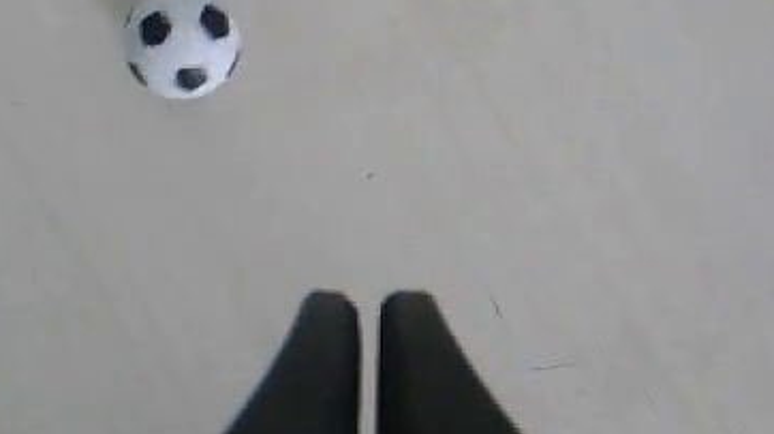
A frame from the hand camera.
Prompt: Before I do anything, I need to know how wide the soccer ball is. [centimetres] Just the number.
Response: 3.6

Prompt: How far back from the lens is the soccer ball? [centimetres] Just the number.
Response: 33.6

